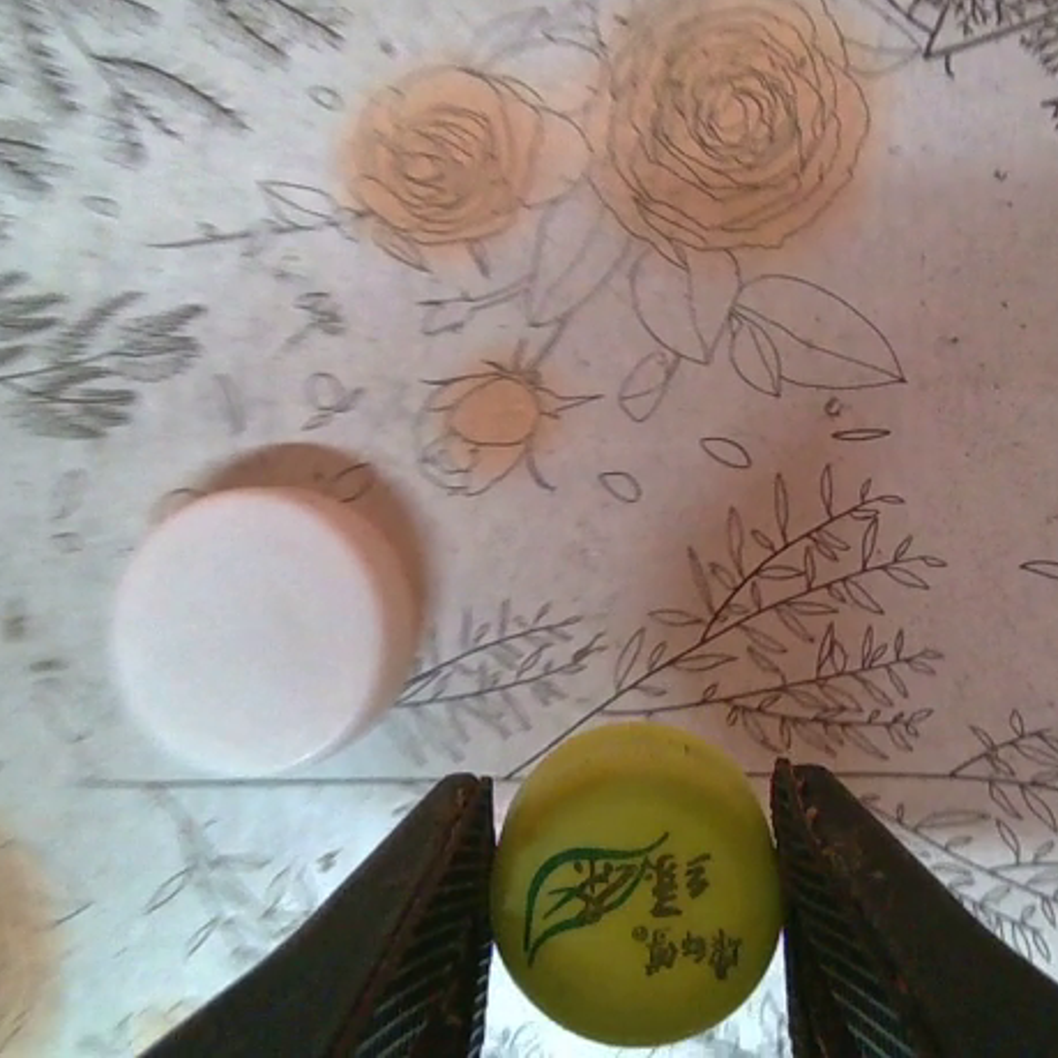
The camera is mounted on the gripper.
To pick up the round white plastic cap at pixel [257, 625], how wide is it across?
[a] 2.1 centimetres
[b] 4.1 centimetres
=> [b] 4.1 centimetres
What is the distance between the camera and the round yellow-green plastic cap at pixel [635, 886]?
[a] 17.2 centimetres
[b] 8.3 centimetres
=> [b] 8.3 centimetres
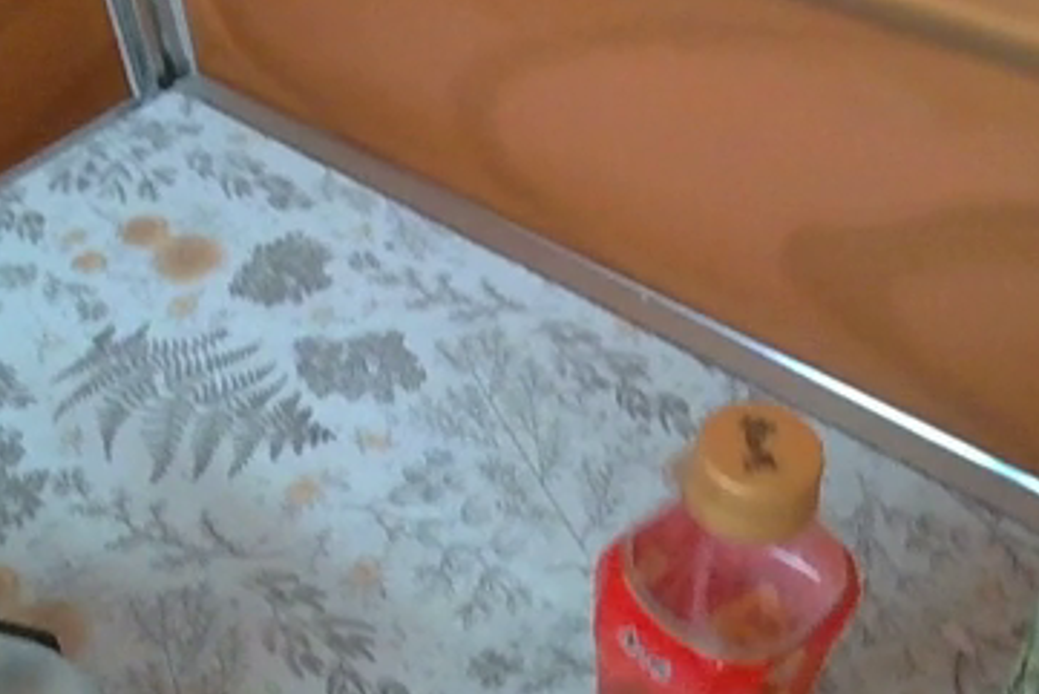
To pick up the orange cap at pixel [755, 470], how wide is it across?
[a] 6.1 centimetres
[b] 4.2 centimetres
[c] 3.0 centimetres
=> [c] 3.0 centimetres
What is the distance between the camera and the orange cap at pixel [755, 470]?
[a] 48.3 centimetres
[b] 24.9 centimetres
=> [b] 24.9 centimetres
